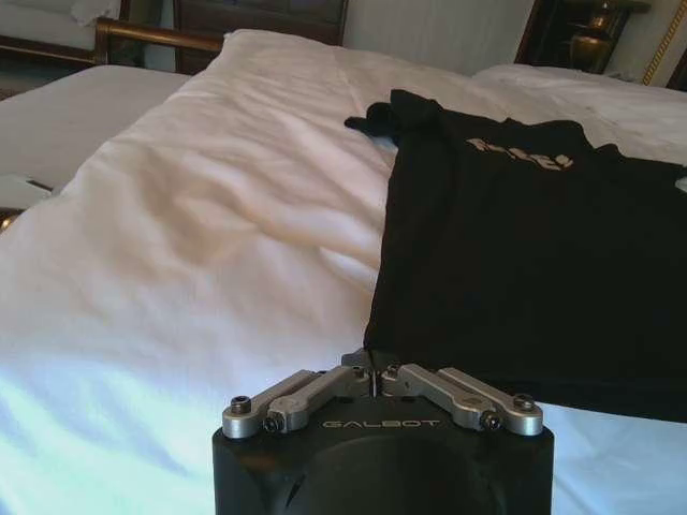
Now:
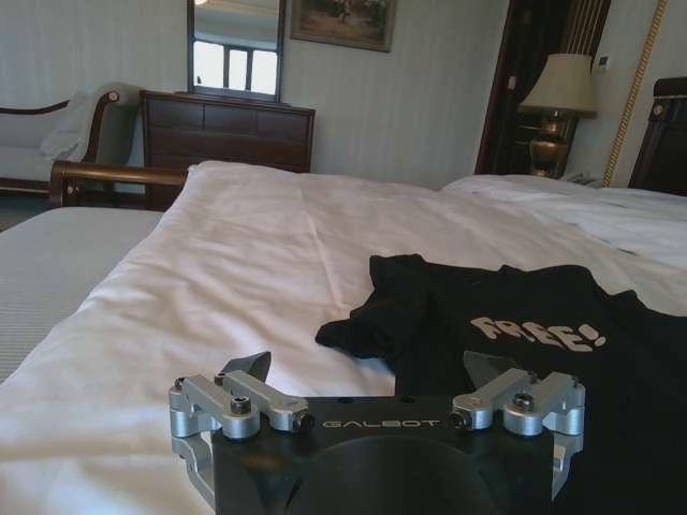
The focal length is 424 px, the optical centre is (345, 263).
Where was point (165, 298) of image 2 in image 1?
[230, 100]
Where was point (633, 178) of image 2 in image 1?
[672, 80]
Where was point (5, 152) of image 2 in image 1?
[38, 14]
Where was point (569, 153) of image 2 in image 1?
[612, 52]
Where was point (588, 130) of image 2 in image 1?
[638, 26]
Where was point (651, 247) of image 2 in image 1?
[653, 127]
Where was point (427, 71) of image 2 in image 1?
out of view
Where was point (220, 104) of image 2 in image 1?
out of view
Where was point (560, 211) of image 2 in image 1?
[579, 96]
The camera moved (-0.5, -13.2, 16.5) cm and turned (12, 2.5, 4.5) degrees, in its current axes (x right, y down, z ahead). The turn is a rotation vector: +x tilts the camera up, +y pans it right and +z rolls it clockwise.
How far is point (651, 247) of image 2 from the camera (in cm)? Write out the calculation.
In image 1: (653, 127)
Lens distortion: small
Corrected for the turn = (653, 127) rotated by (-12, -2.5, -4.5) degrees = (605, 202)
Parallax in x = 605 - 651 = -46 px
Pixels from centre = 605 - 345 = 260 px
Depth = (focal length * move right - pixels from centre * move ahead) / parallax = (424 * (-0.5) - 260 * 16.5) / (-46) = (-212 - 4290) / (-46) = -4502 / (-46) = 97.9 cm
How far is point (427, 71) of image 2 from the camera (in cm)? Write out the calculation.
In image 1: out of view, so can't triangulate
Estimated depth ≈ 352.1 cm
